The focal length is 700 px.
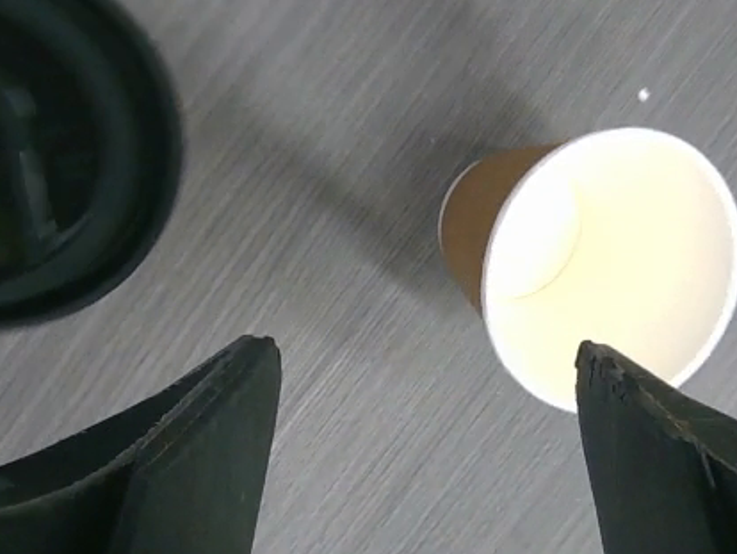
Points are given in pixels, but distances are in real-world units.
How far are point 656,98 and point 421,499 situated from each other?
0.673ft

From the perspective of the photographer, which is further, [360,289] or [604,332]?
[360,289]

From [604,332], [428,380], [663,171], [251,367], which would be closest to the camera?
[251,367]

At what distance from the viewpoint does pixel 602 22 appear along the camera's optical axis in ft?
0.91

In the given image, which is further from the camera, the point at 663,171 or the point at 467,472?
the point at 467,472

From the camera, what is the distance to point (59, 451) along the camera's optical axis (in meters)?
0.09

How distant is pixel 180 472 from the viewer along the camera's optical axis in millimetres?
95

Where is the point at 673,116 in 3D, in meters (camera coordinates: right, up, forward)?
(0.134, 0.070, 0.293)

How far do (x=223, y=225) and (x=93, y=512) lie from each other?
0.20 meters

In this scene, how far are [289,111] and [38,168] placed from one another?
0.12 meters

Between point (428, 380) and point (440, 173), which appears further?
point (428, 380)

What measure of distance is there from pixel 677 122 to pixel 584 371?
0.663 ft

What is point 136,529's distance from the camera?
82 millimetres

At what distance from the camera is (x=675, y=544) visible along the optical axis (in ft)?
0.28

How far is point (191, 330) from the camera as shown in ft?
0.91

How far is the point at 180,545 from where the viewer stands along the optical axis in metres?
0.10

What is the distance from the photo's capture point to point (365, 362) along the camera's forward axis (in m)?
0.29

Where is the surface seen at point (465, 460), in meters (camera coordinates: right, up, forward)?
(0.044, -0.083, 0.314)

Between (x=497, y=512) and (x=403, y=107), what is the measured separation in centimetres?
19.0

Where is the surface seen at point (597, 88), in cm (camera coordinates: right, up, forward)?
(9.6, 7.9, 28.4)

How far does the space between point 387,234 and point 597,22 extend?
0.12 m

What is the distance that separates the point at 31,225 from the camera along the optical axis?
6.21 inches

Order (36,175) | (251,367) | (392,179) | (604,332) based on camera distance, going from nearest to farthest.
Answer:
(251,367)
(36,175)
(604,332)
(392,179)
